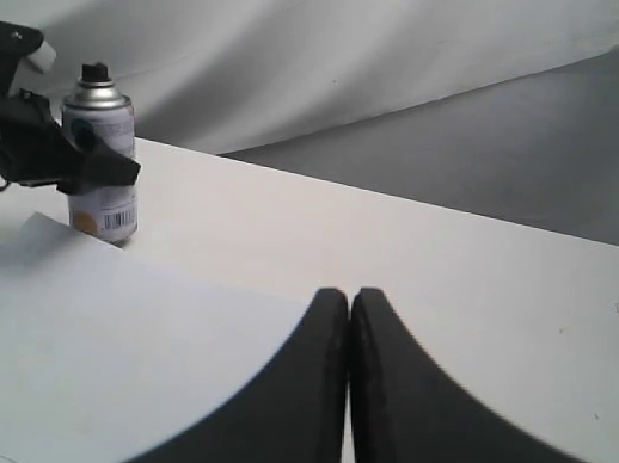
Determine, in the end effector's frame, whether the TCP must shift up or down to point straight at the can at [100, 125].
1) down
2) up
1)
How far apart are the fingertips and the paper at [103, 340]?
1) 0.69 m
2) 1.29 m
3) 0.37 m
3)
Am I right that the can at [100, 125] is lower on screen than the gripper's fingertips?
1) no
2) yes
1)
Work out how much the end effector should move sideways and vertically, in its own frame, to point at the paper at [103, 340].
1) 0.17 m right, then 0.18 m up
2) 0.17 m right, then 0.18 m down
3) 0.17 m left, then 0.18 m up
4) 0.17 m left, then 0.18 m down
4)
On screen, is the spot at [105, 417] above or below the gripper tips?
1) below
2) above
1)
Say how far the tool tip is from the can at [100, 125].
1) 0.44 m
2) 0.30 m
1)
